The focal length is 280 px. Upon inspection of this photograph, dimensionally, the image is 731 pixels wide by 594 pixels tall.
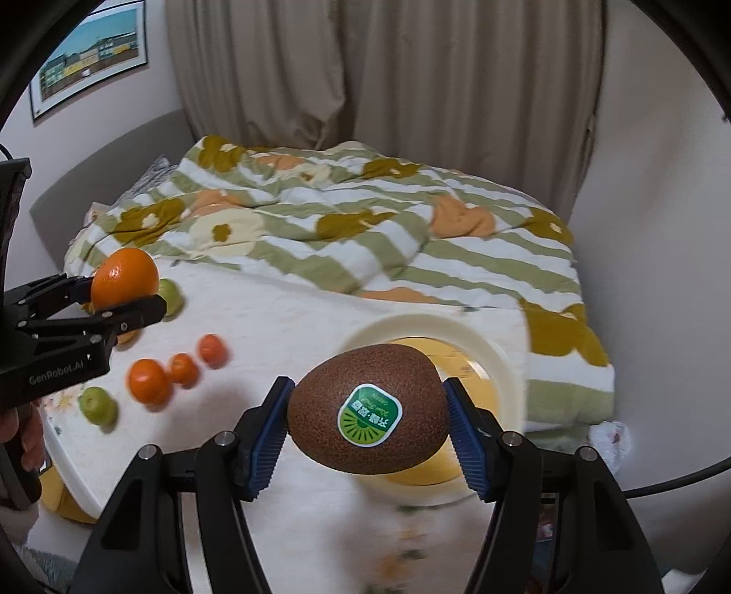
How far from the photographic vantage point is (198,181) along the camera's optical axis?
3.050 ft

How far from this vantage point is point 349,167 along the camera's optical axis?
1009 millimetres

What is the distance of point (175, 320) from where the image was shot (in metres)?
0.339

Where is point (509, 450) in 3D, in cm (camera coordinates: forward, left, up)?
(6.4, -4.0, -3.9)

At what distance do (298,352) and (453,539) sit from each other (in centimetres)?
25.7

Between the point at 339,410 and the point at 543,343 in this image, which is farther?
the point at 543,343

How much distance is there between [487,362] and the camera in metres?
0.279

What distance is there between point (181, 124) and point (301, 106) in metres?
0.835

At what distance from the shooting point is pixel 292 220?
2.547 ft

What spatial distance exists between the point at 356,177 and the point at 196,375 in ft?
3.109

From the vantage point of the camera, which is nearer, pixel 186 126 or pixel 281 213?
pixel 281 213

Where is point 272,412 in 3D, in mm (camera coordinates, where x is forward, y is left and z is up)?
(86, 31, -34)

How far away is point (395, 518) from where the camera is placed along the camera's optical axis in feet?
0.653

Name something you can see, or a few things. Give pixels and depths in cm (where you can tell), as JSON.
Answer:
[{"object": "cream plate", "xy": [498, 361], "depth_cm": 26.8}, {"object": "brown kiwi", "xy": [368, 414], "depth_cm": 8.3}, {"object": "striped flowered blanket", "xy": [366, 229]}]

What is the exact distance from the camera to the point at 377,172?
1.017 metres

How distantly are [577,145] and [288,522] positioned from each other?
1.424 meters

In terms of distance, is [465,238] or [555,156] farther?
[555,156]

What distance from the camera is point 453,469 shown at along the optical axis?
219 millimetres
